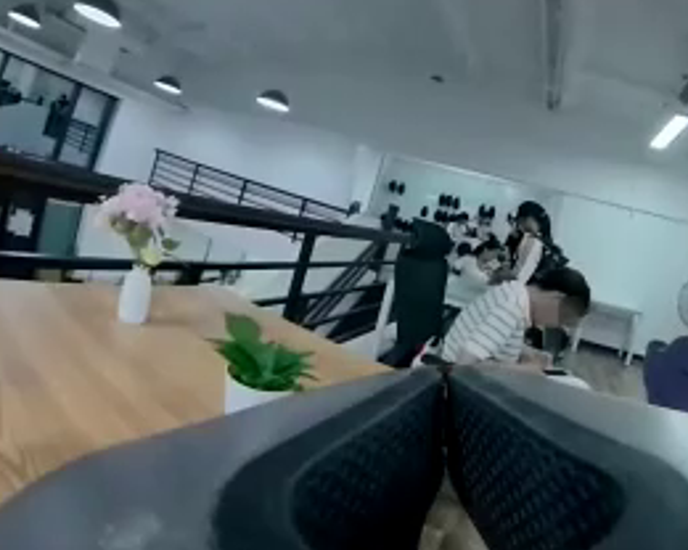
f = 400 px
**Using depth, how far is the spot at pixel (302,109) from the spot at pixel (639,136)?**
Around 501.4 cm

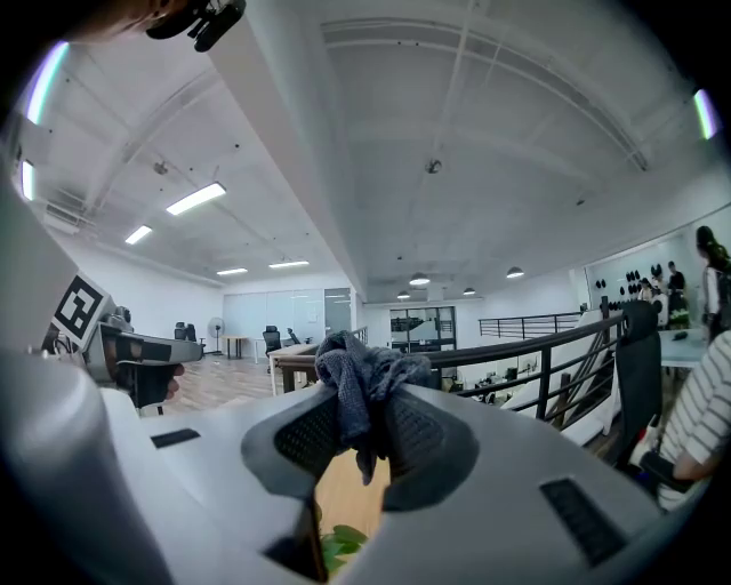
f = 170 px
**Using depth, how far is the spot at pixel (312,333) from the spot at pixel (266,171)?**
Around 411.9 cm

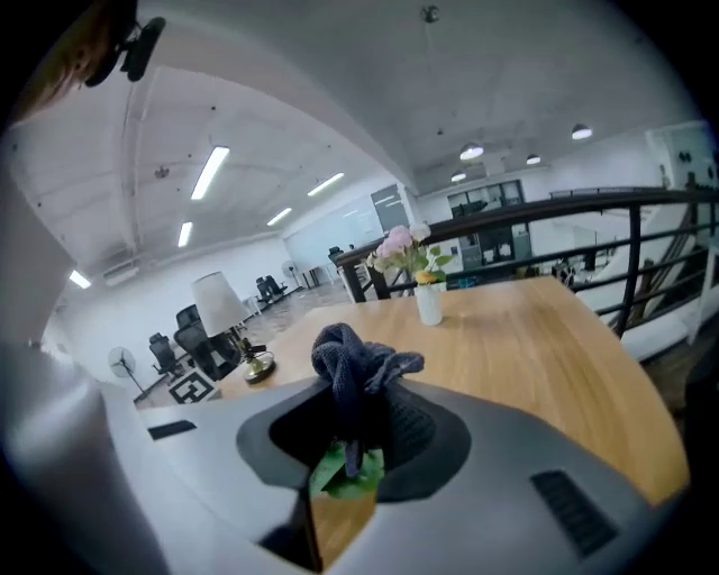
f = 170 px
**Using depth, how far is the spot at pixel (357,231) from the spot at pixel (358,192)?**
Around 117.3 cm

